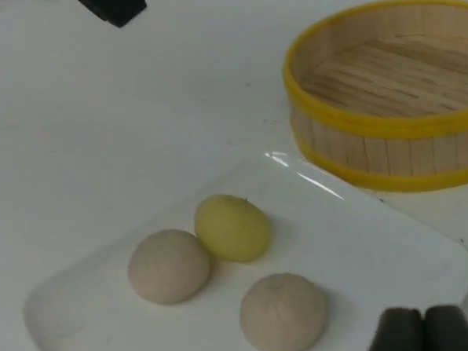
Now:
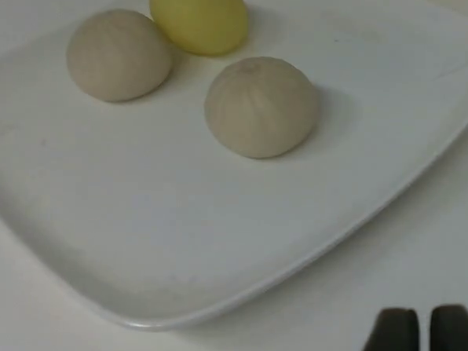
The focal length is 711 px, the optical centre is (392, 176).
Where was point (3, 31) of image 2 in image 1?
[64, 234]
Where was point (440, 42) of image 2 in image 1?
[421, 252]
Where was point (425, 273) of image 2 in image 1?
out of view
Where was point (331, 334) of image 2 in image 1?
out of view
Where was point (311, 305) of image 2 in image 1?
out of view
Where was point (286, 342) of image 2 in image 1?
out of view
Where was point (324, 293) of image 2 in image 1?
out of view
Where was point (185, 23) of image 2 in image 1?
[222, 241]
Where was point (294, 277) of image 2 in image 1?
out of view
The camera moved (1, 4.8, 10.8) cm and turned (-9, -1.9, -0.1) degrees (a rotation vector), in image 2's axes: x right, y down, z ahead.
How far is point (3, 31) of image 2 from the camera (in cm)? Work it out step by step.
In image 1: (64, 234)
Lens distortion: small
Without the rotation = (64, 234) rotated by (9, 1.9, 0.1) degrees = (92, 122)
Shift in y = 122 - 31 = 91 px
Pixels from centre = 122 - 176 = -54 px
Depth = (focal length * move down - pixels from centre * move ahead) / shift = (711 * 4.8 - (-54) * 10.8) / 91 = (3412.8 - (-583.2)) / 91 = 3996 / 91 = 43.9 cm
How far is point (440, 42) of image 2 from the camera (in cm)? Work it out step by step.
In image 1: (421, 252)
Lens distortion: small
Without the rotation = (421, 252) rotated by (9, 1.9, 0.1) degrees = (444, 140)
Shift in y = 140 - 42 = 98 px
Pixels from centre = 140 - 176 = -36 px
Depth = (focal length * move down - pixels from centre * move ahead) / shift = (711 * 4.8 - (-36) * 10.8) / 98 = (3412.8 - (-388.8)) / 98 = 3801.6 / 98 = 38.8 cm
